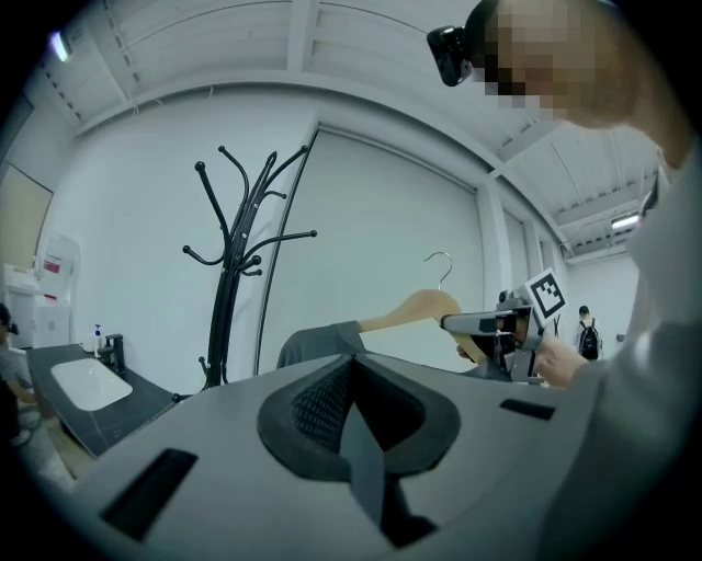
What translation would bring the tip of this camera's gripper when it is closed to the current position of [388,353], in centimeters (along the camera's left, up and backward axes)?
(-20.1, -37.3, -77.3)

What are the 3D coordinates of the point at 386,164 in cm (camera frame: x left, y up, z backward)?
(-26.0, 86.0, -109.1)

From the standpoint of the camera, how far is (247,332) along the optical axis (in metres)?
0.61

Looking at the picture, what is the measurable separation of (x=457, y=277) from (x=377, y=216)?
0.74 m

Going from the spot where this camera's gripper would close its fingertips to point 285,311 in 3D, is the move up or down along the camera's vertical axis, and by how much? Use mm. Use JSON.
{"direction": "down", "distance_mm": 116}

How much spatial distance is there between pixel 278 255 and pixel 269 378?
33.50 inches

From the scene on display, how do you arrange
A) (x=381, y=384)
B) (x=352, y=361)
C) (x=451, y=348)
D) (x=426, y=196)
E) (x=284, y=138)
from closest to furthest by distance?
1. (x=381, y=384)
2. (x=352, y=361)
3. (x=284, y=138)
4. (x=451, y=348)
5. (x=426, y=196)

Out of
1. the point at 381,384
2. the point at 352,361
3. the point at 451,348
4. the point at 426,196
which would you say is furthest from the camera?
the point at 426,196

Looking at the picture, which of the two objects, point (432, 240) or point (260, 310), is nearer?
point (260, 310)

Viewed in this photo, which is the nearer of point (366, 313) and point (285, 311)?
point (285, 311)

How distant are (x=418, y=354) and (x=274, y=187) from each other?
1210 millimetres

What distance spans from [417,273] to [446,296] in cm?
83.0

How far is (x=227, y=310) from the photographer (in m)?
0.36

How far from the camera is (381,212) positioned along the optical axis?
1.02 meters

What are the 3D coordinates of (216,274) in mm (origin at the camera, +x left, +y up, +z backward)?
(567, 17, -580)

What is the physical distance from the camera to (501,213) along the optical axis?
118.5 centimetres

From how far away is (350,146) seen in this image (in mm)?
1039

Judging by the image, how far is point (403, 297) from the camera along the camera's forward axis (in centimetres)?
97.3

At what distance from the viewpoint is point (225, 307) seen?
1.157 ft

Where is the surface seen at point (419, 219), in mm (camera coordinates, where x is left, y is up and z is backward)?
(-477, 419, -1089)

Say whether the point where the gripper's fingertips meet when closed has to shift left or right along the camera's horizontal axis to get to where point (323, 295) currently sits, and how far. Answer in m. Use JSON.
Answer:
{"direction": "left", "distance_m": 0.161}

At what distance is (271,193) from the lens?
499 millimetres

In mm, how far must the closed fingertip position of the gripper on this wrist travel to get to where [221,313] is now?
408

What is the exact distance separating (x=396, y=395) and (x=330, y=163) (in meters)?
1.24

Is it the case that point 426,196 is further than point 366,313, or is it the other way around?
point 426,196

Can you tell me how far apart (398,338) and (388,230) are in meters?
0.66

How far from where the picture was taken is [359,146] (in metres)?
1.06
